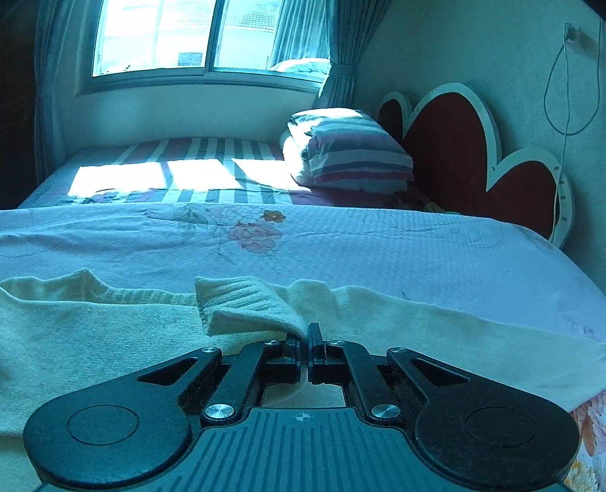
In terms of distance to the camera, which is greater: point (423, 156) or point (460, 229)? Use a full sentence.
Answer: Between point (423, 156) and point (460, 229), the one lying at greater depth is point (423, 156).
At what distance from the camera does point (319, 40) appear? Tell me briefly.
Answer: The depth of point (319, 40) is 223 cm.
Range to point (435, 199)? Tell me briefly.
Answer: The camera sees point (435, 199) at a depth of 122 cm.
Point (423, 156) is how far from point (510, 285)? Use a full sentence.
Answer: Measured point to point, point (510, 285) and point (423, 156) are 119 cm apart.
Tell me the distance between the camera and point (256, 476). Tell me briefly.
Answer: Point (256, 476) lies at roughly 4 cm from the camera.
